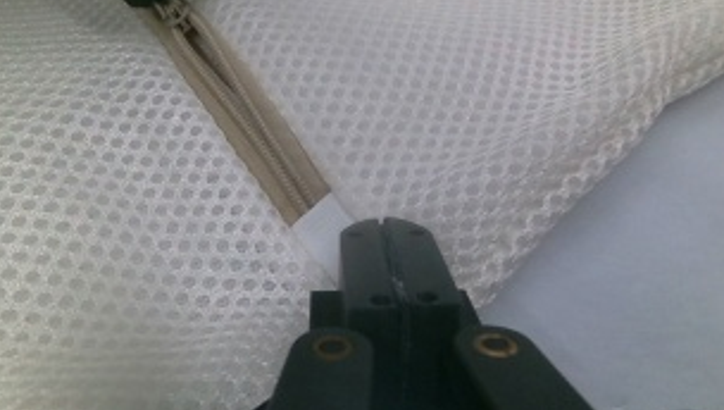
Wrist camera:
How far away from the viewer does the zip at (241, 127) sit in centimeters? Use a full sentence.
Looking through the camera, the zip at (241, 127) is about 11.6 cm away.

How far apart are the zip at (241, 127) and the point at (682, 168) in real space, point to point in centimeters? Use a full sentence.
Measured in 3D, the distance from the zip at (241, 127) to the point at (682, 168) is 11.3 cm.

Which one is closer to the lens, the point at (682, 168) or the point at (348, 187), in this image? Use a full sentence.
Measured from the camera, the closer of the point at (682, 168) and the point at (348, 187) is the point at (348, 187).

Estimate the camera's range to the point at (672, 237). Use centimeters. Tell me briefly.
The scene depth at the point at (672, 237) is 12.8 cm.

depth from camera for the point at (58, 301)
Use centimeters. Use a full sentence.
As far as I can tell, the point at (58, 301) is 8.8 cm from the camera.

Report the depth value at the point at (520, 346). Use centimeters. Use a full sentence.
In camera coordinates, the point at (520, 346) has a depth of 6.7 cm.

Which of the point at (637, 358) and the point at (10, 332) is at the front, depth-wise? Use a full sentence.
From the camera's viewpoint, the closer of the point at (637, 358) and the point at (10, 332) is the point at (10, 332).

